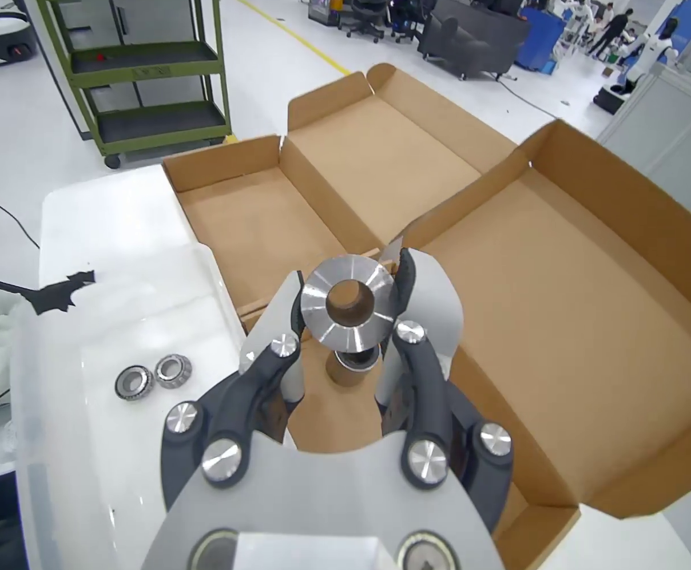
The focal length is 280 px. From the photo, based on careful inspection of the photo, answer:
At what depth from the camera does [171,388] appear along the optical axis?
1.003 ft

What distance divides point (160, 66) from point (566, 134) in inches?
57.08

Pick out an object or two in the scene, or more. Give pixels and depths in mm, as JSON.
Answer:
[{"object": "dark cylinder", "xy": [350, 369], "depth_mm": 279}, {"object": "silver flanged sleeve", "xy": [347, 312], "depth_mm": 118}]

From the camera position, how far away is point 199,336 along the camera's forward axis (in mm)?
343

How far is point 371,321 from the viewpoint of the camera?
11.0 centimetres

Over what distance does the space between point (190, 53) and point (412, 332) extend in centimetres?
163.1

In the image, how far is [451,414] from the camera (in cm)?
7.6

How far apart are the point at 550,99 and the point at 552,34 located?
0.78 meters

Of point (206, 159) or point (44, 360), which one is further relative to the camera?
point (206, 159)

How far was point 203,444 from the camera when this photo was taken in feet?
0.23

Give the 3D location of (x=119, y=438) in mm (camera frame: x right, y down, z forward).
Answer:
(-239, 163, 273)

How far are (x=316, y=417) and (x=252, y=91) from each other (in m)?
2.11

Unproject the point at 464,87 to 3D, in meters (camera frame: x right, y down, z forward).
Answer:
(1.117, -1.851, 2.419)

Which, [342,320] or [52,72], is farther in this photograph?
[52,72]

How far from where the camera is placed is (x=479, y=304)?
0.31 m

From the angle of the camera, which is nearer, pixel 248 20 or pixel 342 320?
pixel 342 320

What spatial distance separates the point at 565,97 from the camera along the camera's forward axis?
275.2 centimetres

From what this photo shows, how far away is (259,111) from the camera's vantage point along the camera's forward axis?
160.4 cm
